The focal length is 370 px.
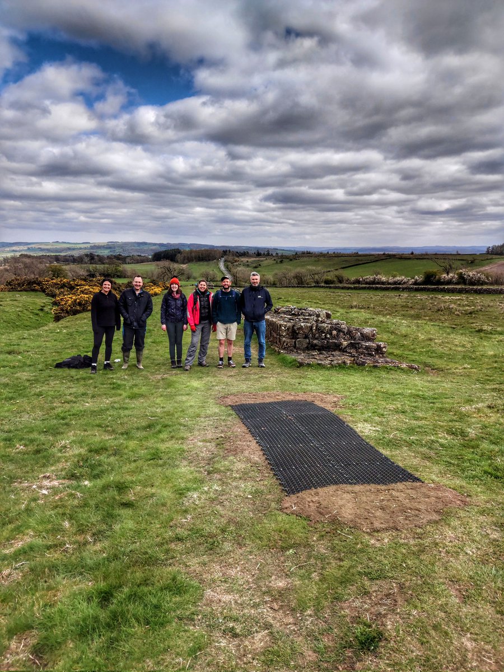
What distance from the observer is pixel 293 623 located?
3.12 metres

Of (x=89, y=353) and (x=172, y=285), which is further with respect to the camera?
(x=89, y=353)

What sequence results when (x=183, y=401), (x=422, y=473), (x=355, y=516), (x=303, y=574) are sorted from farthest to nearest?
(x=183, y=401) > (x=422, y=473) > (x=355, y=516) > (x=303, y=574)

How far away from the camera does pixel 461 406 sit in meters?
8.55

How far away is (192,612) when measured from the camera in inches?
127

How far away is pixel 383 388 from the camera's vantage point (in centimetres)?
1025

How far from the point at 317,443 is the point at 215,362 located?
7.76 meters

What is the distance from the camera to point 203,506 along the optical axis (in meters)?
4.76

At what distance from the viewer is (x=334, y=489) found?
507cm

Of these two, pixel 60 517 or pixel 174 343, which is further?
pixel 174 343

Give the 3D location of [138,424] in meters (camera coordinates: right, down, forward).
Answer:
(-2.37, 1.84, 7.72)

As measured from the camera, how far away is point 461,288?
4494 cm

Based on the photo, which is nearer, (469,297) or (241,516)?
(241,516)

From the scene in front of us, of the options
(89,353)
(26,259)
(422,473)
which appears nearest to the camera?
(422,473)

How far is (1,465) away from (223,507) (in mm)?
3912

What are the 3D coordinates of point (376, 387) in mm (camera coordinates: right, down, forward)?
(3481, 1454, 10375)

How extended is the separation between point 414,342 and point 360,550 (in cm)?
1562

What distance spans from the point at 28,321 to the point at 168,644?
28.7 metres

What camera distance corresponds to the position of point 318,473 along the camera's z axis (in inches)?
217

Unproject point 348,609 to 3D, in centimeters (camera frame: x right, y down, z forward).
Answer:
(84, 239, 323)

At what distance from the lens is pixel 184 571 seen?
369 cm

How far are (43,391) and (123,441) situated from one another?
457 cm

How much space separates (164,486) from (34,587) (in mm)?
1912
